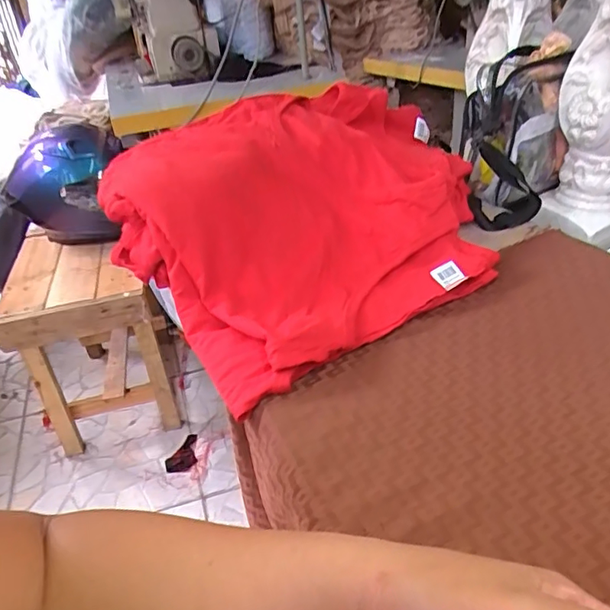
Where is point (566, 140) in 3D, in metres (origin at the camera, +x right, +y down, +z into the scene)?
(0.389, -0.244, 0.768)

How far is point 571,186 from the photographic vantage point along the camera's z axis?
779mm

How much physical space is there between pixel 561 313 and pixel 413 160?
10.89 inches

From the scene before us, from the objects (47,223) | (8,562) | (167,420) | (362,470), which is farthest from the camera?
(167,420)

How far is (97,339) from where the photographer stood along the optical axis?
59.08 inches

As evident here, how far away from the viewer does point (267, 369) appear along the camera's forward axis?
1.656 ft

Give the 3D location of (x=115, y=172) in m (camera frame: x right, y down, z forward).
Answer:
(-0.257, -0.180, 0.704)

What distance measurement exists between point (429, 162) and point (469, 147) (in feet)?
0.414

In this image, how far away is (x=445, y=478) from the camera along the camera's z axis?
0.405 m

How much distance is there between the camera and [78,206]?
1214mm

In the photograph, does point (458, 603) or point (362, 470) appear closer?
point (458, 603)

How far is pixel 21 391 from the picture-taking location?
1.493 metres

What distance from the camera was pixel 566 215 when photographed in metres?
0.779

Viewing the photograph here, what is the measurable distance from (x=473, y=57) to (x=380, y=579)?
85.8cm

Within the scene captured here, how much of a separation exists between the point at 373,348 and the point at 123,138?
0.830 metres

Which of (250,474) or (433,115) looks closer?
(250,474)

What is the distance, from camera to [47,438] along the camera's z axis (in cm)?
137.2

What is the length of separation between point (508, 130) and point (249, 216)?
1.303 feet

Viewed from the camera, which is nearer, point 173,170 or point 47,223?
point 173,170

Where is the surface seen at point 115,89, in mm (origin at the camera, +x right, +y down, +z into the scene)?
(-497, -565, 1353)

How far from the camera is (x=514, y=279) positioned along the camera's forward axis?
2.023 feet

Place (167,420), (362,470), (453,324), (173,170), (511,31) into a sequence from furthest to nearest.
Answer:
1. (167,420)
2. (511,31)
3. (173,170)
4. (453,324)
5. (362,470)

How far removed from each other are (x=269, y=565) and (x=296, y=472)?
191mm
